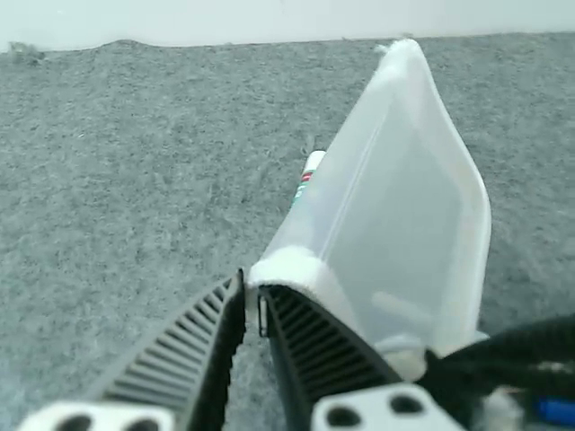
Along the viewing direction, how far away is pixel (570, 85) in m? 0.393 meters.
Along the viewing direction, how far away is pixel (221, 30) in m? 0.463 meters.
Along the viewing direction, how far away is pixel (138, 141) in m? 0.362 meters.
Along the viewing direction, how far away is pixel (138, 100) in m? 0.398 meters.
Along the viewing direction, how far away is pixel (230, 128) in m? 0.373 meters.
Along the viewing direction, how far away is pixel (169, 184) in m? 0.329 meters.
I need to know: is pixel (38, 57) over 0.3 meters from the camera? (yes/no) Yes.
Determine the distance from pixel (570, 85) to pixel (221, 30). I need it in m. 0.366 meters.
